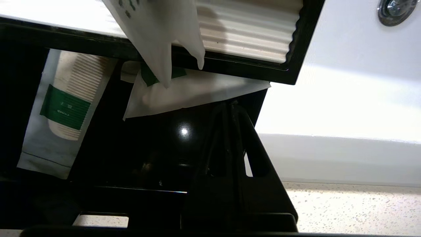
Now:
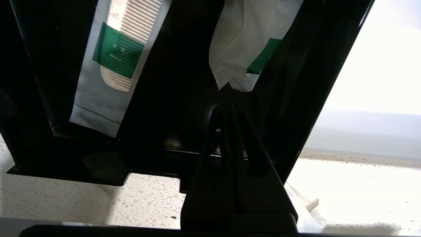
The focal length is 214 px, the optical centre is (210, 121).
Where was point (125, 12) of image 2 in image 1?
[71, 77]
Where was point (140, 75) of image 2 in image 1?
[88, 127]
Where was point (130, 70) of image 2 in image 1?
[78, 122]
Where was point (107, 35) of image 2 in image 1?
[54, 94]
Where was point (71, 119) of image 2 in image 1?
[18, 165]
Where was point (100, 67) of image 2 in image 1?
[48, 120]
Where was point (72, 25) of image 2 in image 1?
[18, 86]
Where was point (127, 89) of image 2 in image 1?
[76, 138]
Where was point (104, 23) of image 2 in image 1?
[50, 85]
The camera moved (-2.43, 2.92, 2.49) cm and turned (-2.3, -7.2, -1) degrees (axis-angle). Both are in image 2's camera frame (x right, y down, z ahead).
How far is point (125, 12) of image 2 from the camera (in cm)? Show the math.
Match in image 1: (71, 77)
Lens distortion: small
Corrected for the turn = (71, 77) rotated by (2.3, 7.2, 1) degrees = (106, 69)
Shift in y = 69 − 12 = 57 px
Pixels from centre = 69 − 121 = -52 px
Depth = (focal length × move down − pixels from centre × move ahead) ÷ shift = (214 × 2.92 − (-52) × 2.49) ÷ 57 = (624.88 − (-129.48)) ÷ 57 = 754.36 ÷ 57 = 13.2 cm
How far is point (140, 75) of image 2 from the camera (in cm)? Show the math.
Match in image 1: (88, 127)
Lens distortion: small
Corrected for the turn = (88, 127) rotated by (2.3, 7.2, 1) degrees = (121, 117)
Shift in y = 117 − 75 = 42 px
Pixels from centre = 117 − 121 = -4 px
Depth = (focal length × move down − pixels from centre × move ahead) ÷ shift = (214 × 2.92 − (-4) × 2.49) ÷ 42 = (624.88 − (-9.96)) ÷ 42 = 634.84 ÷ 42 = 15.1 cm
